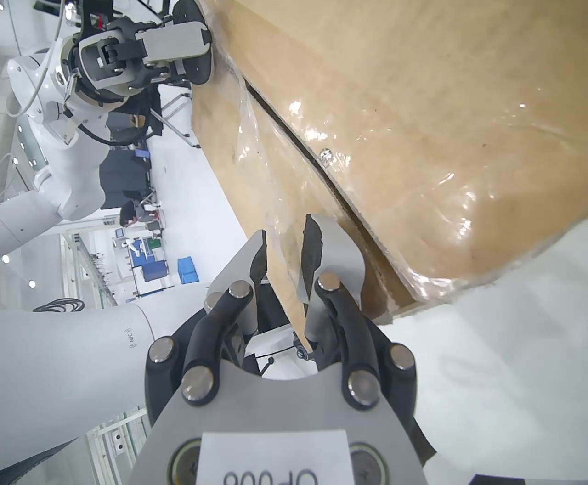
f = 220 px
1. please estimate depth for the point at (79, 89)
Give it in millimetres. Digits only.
196
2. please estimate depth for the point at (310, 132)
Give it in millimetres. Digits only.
116
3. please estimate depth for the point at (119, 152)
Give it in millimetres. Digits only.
3574
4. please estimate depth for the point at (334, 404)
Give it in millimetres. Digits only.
53
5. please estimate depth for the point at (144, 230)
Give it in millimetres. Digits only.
4464
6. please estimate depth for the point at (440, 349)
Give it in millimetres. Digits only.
238
